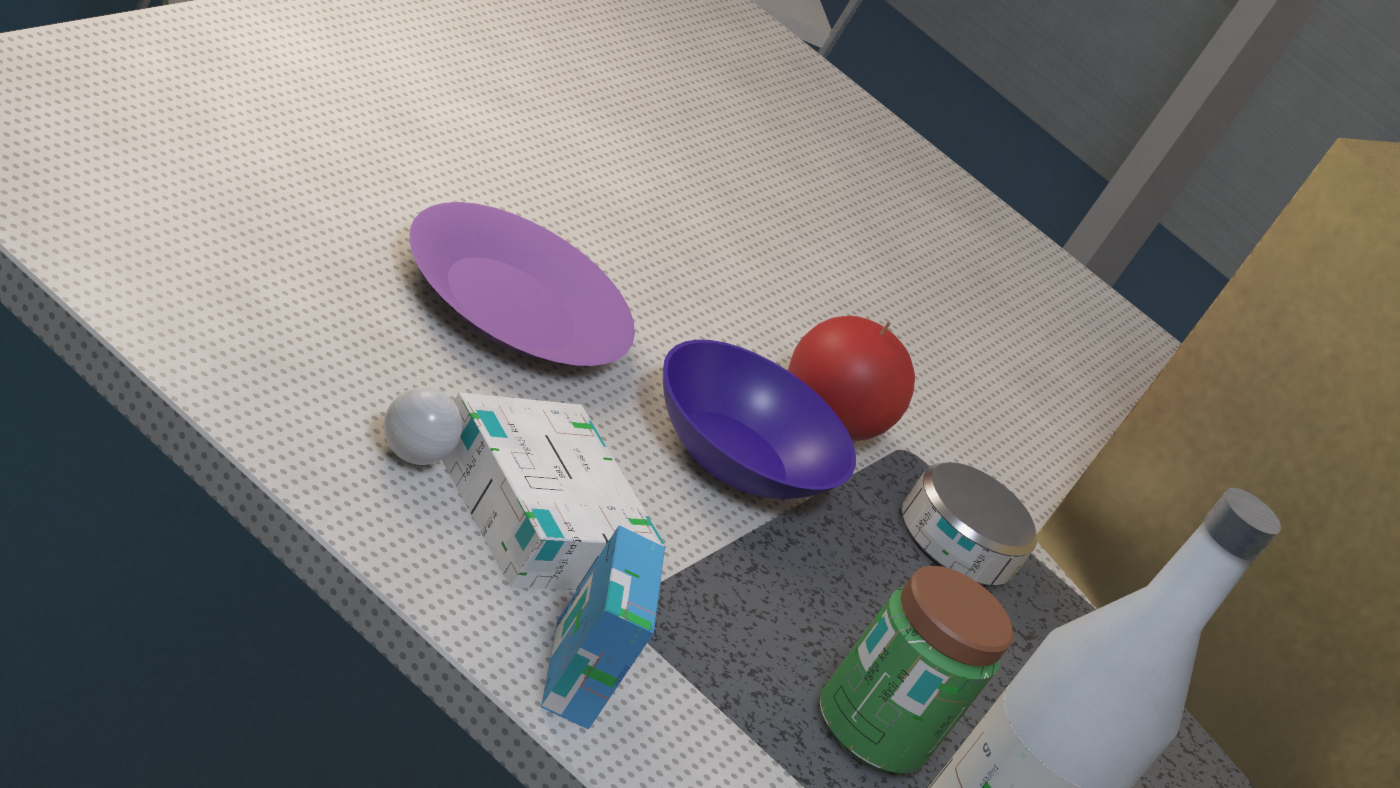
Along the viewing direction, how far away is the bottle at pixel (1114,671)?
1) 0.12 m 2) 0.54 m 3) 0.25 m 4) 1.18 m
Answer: 4
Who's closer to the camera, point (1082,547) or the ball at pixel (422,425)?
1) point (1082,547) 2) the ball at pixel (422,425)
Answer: 2
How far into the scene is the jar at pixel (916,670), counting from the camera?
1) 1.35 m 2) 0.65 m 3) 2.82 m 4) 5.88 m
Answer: 1
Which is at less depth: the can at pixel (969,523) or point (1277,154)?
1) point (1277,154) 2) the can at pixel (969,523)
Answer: 2
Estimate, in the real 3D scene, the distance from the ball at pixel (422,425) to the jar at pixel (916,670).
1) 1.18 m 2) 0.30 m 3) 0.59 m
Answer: 2
